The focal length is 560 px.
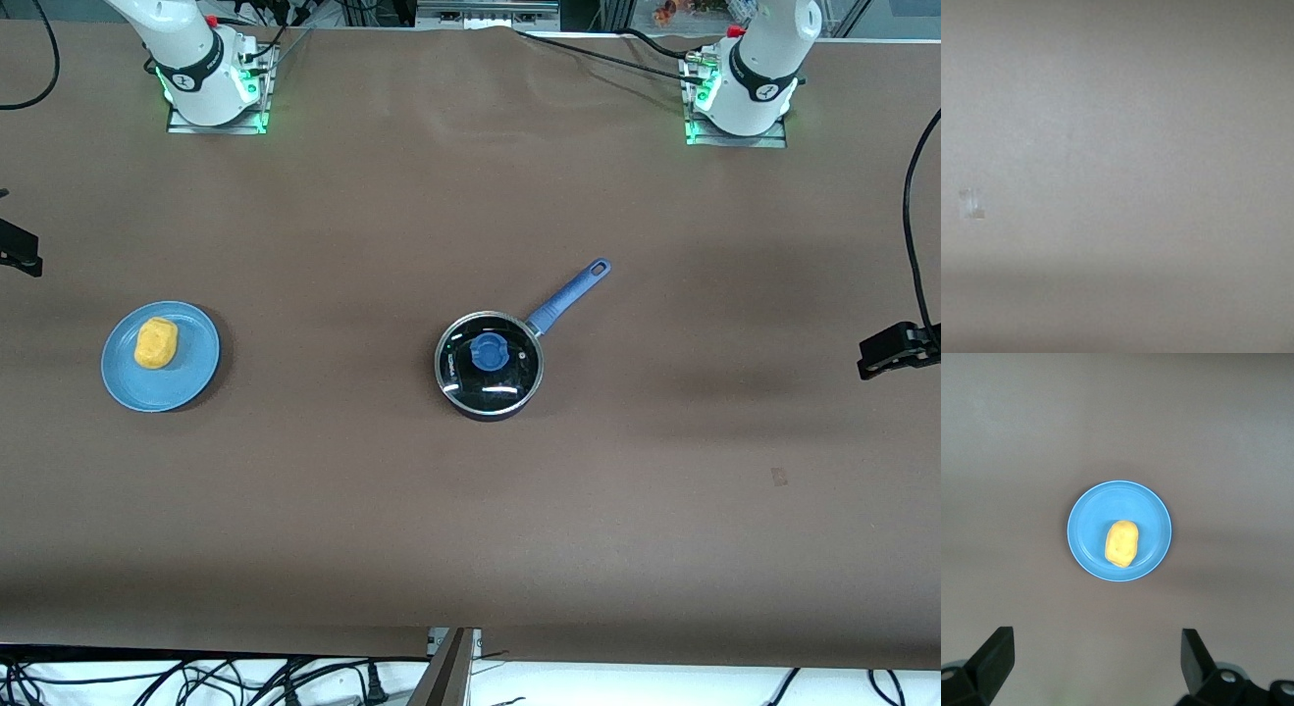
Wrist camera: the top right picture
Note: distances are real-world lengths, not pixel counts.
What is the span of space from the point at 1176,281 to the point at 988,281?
0.185 metres

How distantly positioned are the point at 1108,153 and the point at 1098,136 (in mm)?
19

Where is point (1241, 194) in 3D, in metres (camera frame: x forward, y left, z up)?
(0.575, -0.119, -0.019)

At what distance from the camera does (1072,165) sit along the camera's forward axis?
54.6cm

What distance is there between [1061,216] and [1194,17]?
0.747 feet

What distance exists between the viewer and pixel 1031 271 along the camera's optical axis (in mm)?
536

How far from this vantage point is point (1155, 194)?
0.560m

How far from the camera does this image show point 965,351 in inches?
20.55

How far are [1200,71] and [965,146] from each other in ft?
0.780

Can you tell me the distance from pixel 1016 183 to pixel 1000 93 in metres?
0.086

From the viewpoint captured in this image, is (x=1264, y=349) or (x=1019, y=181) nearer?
(x=1019, y=181)

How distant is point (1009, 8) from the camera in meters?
0.538

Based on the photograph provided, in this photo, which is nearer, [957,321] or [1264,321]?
[957,321]

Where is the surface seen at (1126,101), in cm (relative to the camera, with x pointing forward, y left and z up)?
(55.6, -0.7, 7.0)

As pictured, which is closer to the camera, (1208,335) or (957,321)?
(957,321)

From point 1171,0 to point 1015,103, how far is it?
0.178 metres

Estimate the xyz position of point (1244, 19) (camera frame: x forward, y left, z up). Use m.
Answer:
(0.578, -0.118, 0.148)

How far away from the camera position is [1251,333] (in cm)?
57.4

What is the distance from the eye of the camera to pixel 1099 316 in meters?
0.547

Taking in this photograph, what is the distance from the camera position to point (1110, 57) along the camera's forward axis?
0.555 metres

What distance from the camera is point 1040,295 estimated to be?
536 mm
